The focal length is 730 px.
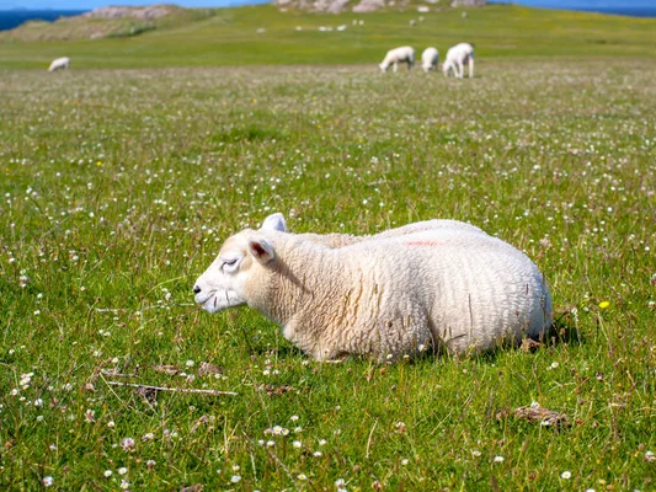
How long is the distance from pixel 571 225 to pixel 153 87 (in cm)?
2555

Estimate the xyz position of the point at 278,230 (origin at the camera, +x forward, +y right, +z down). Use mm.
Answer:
(6281, -421, -132)

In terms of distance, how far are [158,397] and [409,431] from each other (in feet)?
5.29

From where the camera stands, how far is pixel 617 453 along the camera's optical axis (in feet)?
12.9

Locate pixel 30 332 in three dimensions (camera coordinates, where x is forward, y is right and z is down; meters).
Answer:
(5.64, -2.27, 0.66)

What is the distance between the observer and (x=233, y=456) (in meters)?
4.00

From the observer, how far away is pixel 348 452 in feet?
13.3

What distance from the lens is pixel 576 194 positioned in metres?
9.99

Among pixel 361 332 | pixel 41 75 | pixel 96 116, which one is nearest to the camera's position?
pixel 361 332

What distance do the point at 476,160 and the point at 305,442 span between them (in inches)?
371

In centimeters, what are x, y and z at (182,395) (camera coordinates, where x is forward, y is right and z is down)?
(462, -91, 94)

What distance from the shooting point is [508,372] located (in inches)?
196

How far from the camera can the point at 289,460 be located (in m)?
3.98

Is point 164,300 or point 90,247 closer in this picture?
point 164,300

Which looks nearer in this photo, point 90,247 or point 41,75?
point 90,247

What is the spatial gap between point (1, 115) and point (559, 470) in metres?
20.0

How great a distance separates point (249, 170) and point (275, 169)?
0.44 meters

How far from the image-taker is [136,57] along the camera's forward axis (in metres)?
61.7

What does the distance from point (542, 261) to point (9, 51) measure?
73.6 metres

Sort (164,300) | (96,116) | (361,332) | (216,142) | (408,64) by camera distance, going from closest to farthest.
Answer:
(361,332)
(164,300)
(216,142)
(96,116)
(408,64)

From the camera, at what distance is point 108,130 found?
669 inches

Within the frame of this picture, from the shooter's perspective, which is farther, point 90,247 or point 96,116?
point 96,116

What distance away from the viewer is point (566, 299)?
20.8ft
